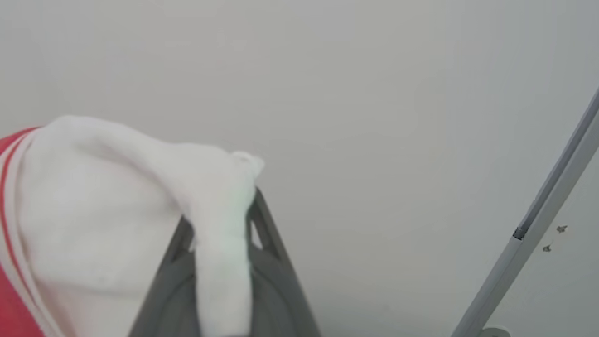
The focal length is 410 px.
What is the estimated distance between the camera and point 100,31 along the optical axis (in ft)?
1.362

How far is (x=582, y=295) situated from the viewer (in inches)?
22.97

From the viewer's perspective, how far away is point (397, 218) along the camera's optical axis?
53.4 cm

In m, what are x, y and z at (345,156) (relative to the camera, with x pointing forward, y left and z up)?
(0.492, -0.050, 0.014)

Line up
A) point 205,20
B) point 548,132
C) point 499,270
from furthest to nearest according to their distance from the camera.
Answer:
point 499,270, point 548,132, point 205,20

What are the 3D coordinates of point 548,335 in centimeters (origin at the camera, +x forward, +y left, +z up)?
(61.8, -31.7, -21.5)

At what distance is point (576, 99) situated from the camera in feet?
1.495

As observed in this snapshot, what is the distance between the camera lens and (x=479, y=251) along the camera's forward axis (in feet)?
1.819

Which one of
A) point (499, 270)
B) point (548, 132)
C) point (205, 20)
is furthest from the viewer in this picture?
point (499, 270)

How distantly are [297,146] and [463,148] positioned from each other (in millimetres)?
177

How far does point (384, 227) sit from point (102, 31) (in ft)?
1.341

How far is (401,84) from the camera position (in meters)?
0.450

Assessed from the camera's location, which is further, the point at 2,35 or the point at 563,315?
the point at 563,315

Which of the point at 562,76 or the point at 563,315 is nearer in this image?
the point at 562,76

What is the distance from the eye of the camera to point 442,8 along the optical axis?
0.413 metres

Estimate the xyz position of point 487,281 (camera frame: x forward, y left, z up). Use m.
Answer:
(0.575, -0.228, -0.137)

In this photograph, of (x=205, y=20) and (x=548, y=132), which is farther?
(x=548, y=132)

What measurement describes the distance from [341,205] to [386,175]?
0.065 m

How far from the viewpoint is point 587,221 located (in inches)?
20.64

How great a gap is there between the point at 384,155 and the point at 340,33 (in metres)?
0.149

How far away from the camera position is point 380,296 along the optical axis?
23.51 inches

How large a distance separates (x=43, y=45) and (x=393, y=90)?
0.400 m

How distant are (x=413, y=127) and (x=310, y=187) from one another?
0.437 ft
